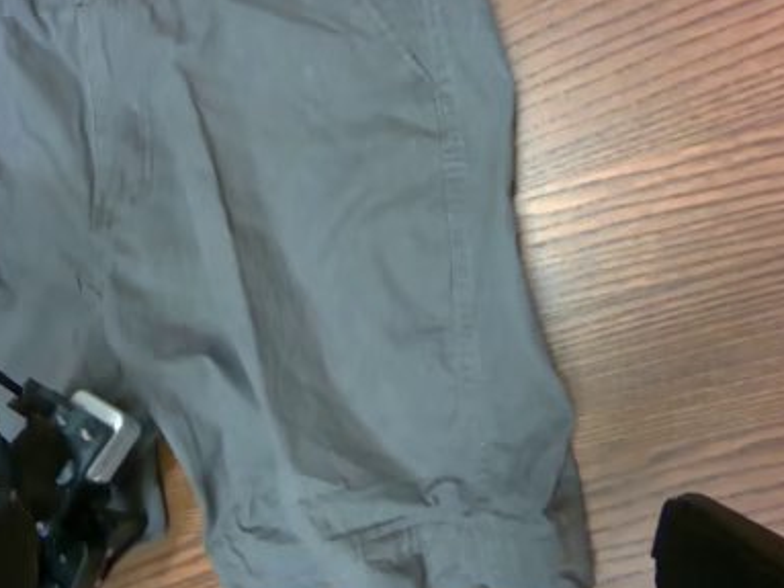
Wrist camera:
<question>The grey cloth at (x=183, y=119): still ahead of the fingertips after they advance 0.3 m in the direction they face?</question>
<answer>Yes</answer>
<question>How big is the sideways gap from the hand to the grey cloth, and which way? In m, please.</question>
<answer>0.117 m to the left</answer>
